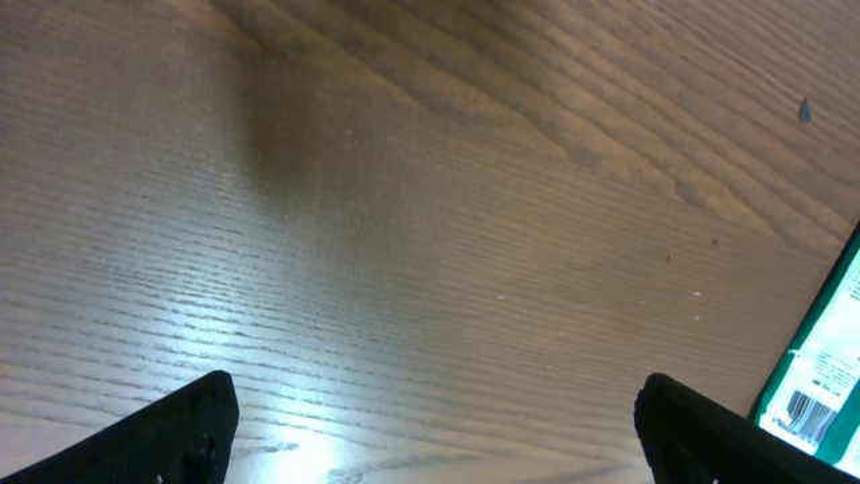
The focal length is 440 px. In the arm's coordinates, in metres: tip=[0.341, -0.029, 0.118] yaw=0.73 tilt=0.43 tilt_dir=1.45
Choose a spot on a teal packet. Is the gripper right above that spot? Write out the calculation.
Teal packet: pixel (808, 402)
Going straight down, the gripper lands at: (346, 266)
Error right in the image ≈ 0.333 m
Error up in the image ≈ -0.121 m
Image right, in the arm's axes = (cos(yaw), sin(yaw)) = (cos(0.73), sin(0.73)) = (0.745, 0.667)
Image up, in the arm's axes = (-sin(yaw), cos(yaw)) = (-0.667, 0.745)
Move = error right · image right + error up · image up = 0.333 · (0.745, 0.667) + (-0.121) · (-0.667, 0.745) = (0.329, 0.132) m
New position = tip + move = (0.341, -0.029) + (0.329, 0.132) = (0.670, 0.103) m
Distance to move = √(0.329² + 0.132²) = 0.354 m
Lined up (within 0.02 m)? 0.354 ≥ 0.02, so no
